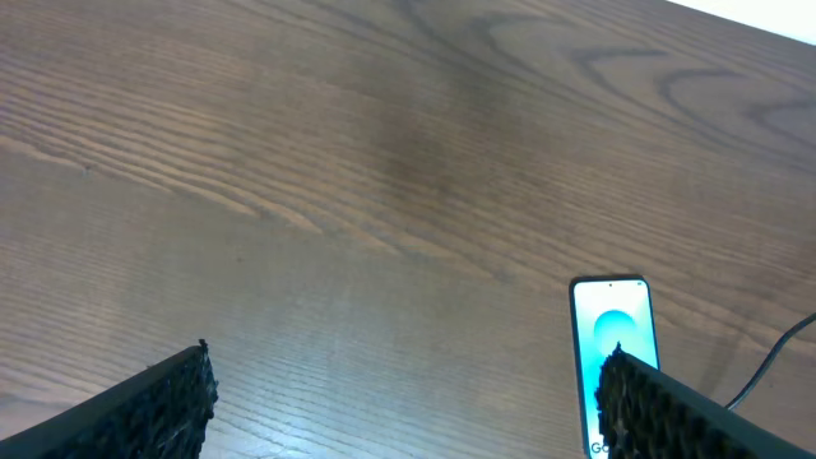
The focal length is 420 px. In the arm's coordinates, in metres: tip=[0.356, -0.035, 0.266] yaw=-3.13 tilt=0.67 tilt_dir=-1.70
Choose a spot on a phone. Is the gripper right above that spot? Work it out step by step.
Phone: at (610, 298)
Spot straight below the gripper: (373, 332)
Offset right in the picture ~ 0.216 m
Offset up in the picture ~ 0.031 m
Picture right, in the arm's axes = (cos(yaw), sin(yaw)) = (cos(-3.13), sin(-3.13)) = (-1.000, -0.012)
Picture up, in the arm's axes = (-sin(yaw), cos(yaw)) = (0.012, -1.000)
Move = offset right * picture right + offset up * picture up = 0.216 * (-1.000, -0.012) + 0.031 * (0.012, -1.000) = (-0.216, -0.034) m
Goal = tip + move = (0.356, -0.035) + (-0.216, -0.034) = (0.140, -0.069) m
Length of the move = sqrt((-0.216)**2 + (-0.034)**2) = 0.219 m
Lined up (within 0.02 m)? 0.219 >= 0.02, so no
